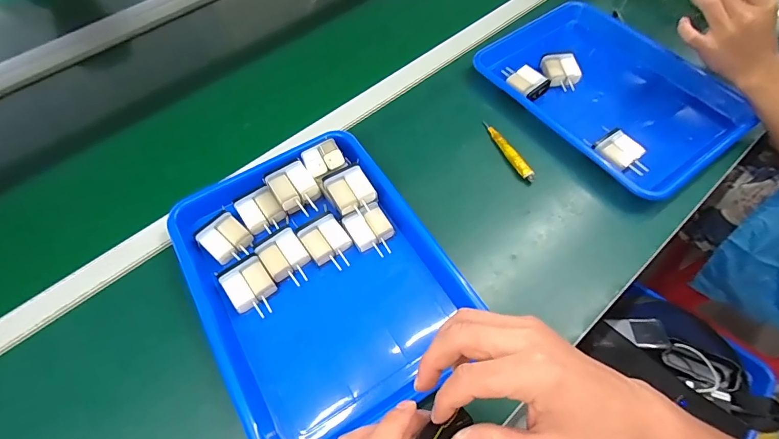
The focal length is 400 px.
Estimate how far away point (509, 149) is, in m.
0.54
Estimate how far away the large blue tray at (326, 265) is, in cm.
43.6
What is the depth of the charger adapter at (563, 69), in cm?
59.7
